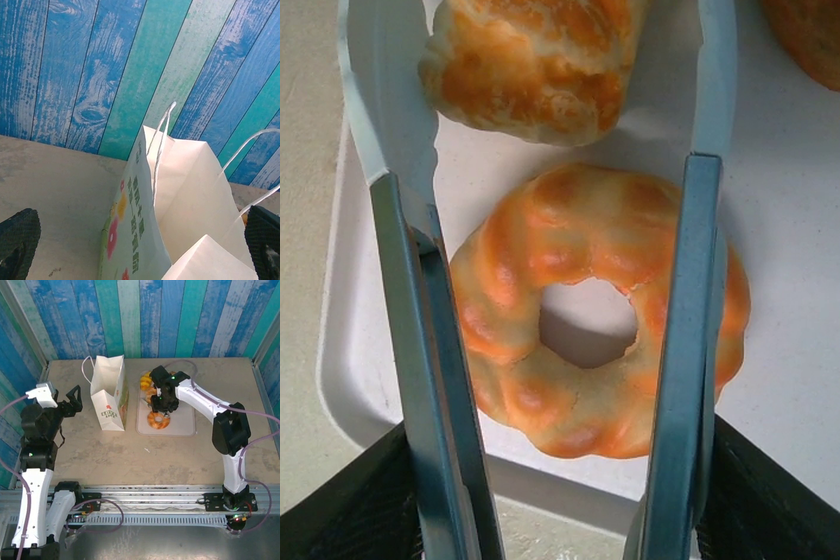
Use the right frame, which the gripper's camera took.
**Quick one: depth of the pale tray at 839,294? A rough figure will do. Use a full sentence.**
From where the picture was taken, the pale tray at 839,294 is about 6 inches away.

**Looking at this photo, what's the depth of the striped croissant at 530,62? A rough figure will do. Use a full sentence.**
Along the camera's viewing axis, the striped croissant at 530,62 is 5 inches out.

**I want to know how far pixel 692,335 is from the camera. A rough figure will do. Tell me briefly.**
The photo places pixel 692,335 at a depth of 3 inches.

**i need the depth for pixel 633,504
A rough figure will do. Tell me briefly.**
Pixel 633,504 has a depth from the camera of 8 inches.

**I want to know how far the pale tray at 839,294 is from the striped croissant at 530,62. A rough figure will do. Use a full sentence.**
A string stretched from the pale tray at 839,294 to the striped croissant at 530,62 would measure 5 inches.

**How far from pixel 328,372 is pixel 379,133? A rough figure will do. Tell me briefly.**
distance from pixel 379,133 to pixel 328,372 is roughly 5 inches

**Find the real distance, not the image one, between pixel 692,335 and pixel 633,504. A rough figure will do. Tell me briefly.**
The 3D distance between pixel 692,335 and pixel 633,504 comes to 6 inches.

**Pixel 328,372 vs pixel 379,133: is the first one farther from the camera? True or false?**
true

